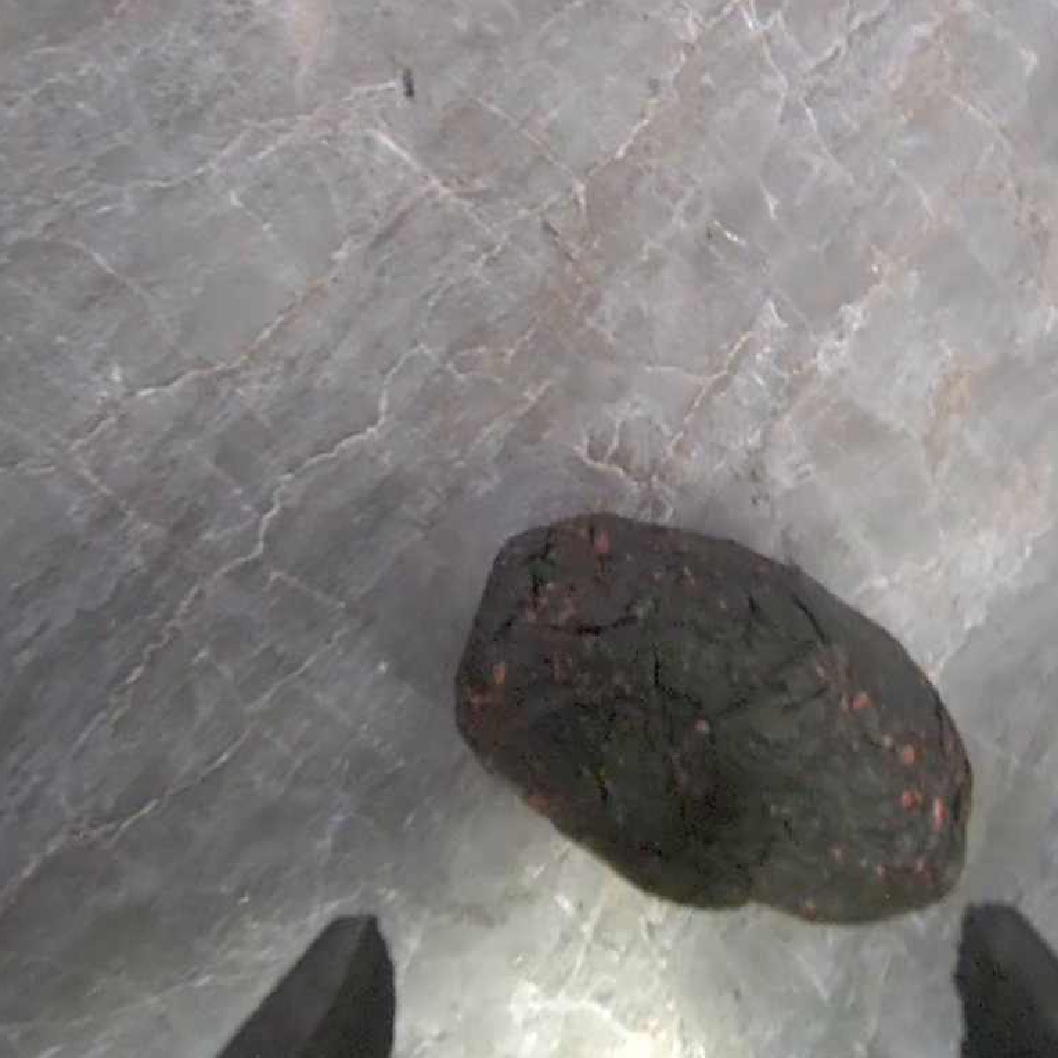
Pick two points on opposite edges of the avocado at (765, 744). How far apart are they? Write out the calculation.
Real size ~ 7.9 cm
Endpoints: (466, 639), (968, 816)
Size in the image = sqrt((968 - 466)**2 + (816 - 639)**2) = 532 px
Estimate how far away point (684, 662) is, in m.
0.124
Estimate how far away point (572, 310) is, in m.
0.178
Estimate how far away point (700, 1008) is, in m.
0.163
